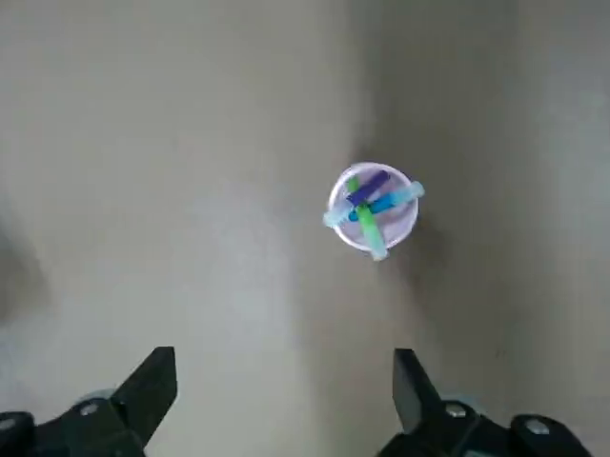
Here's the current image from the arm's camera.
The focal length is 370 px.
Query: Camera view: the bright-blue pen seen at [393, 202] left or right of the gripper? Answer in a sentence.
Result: I'd say right.
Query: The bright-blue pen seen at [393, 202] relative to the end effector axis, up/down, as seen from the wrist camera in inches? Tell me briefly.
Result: Around 2.1 inches up, I think.
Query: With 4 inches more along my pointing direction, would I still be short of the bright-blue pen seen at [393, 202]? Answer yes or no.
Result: yes
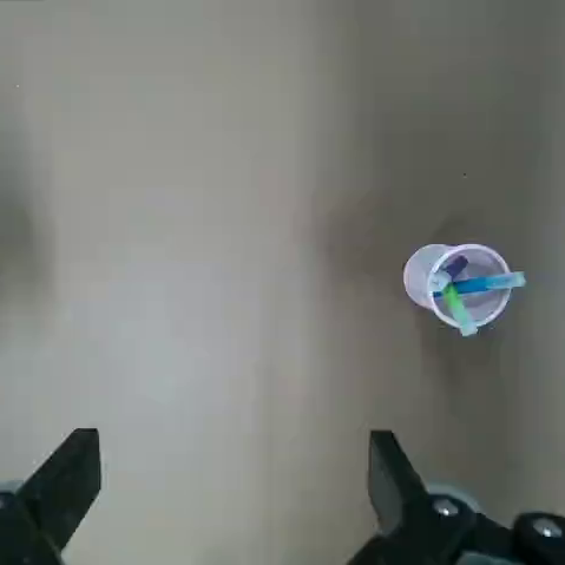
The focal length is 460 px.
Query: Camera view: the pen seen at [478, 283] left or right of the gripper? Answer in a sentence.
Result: I'd say right.
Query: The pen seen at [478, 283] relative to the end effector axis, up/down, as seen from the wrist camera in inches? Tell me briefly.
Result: Around 0.5 inches up, I think.
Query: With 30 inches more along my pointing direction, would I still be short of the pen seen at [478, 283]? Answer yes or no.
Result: no
